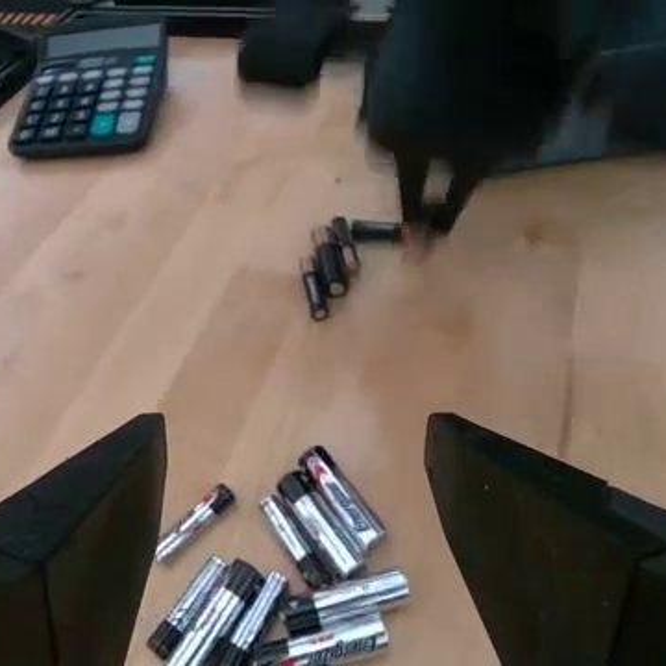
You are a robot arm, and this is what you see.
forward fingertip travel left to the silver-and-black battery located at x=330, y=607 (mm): 83
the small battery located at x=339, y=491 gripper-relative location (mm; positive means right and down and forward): 27, 92, 121
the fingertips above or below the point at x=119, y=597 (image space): above
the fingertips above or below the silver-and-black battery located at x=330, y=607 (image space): above
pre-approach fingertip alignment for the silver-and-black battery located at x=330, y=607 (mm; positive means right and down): 20, 118
